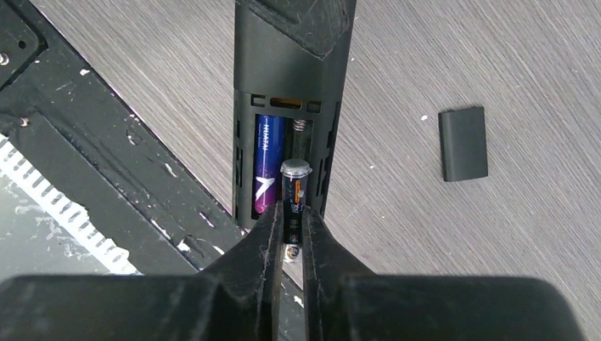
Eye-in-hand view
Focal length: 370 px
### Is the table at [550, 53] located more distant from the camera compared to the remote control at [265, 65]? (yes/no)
Yes

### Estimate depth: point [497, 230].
Its depth is about 346 millimetres.

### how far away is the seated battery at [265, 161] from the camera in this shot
141 millimetres.

